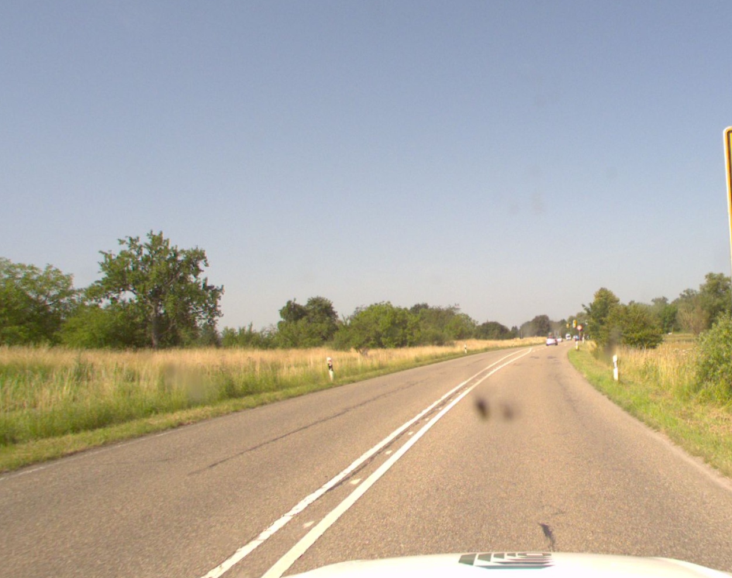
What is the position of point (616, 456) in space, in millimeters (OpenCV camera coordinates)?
(3294, 2178, 6836)

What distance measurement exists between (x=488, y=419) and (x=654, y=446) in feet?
12.8

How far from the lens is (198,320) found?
45.3 metres

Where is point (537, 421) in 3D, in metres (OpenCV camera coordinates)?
(3.26, 2.47, 10.19)

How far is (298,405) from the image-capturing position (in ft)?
47.6

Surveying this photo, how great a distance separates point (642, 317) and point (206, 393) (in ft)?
87.0

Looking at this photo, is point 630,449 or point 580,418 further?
point 580,418

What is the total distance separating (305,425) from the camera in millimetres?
10880

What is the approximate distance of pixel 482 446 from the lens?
802 centimetres

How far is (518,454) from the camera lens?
7.33 meters

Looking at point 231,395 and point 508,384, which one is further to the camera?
point 508,384

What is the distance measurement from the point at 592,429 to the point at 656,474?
143 inches

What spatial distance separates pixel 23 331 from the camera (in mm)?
46745

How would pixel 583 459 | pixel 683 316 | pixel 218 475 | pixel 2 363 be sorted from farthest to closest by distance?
pixel 2 363, pixel 683 316, pixel 218 475, pixel 583 459

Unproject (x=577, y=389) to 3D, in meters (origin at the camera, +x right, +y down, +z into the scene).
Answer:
(6.71, 3.13, 16.86)

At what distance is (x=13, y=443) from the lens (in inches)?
412

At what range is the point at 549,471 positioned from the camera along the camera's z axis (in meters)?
6.19

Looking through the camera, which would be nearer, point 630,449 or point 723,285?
point 630,449

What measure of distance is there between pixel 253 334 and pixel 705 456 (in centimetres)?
5111

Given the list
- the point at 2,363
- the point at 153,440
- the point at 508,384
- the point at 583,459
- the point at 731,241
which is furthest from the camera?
the point at 2,363

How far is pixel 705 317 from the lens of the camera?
29.8 ft

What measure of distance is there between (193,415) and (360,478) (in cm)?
696

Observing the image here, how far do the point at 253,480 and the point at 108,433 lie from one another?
4.79 meters
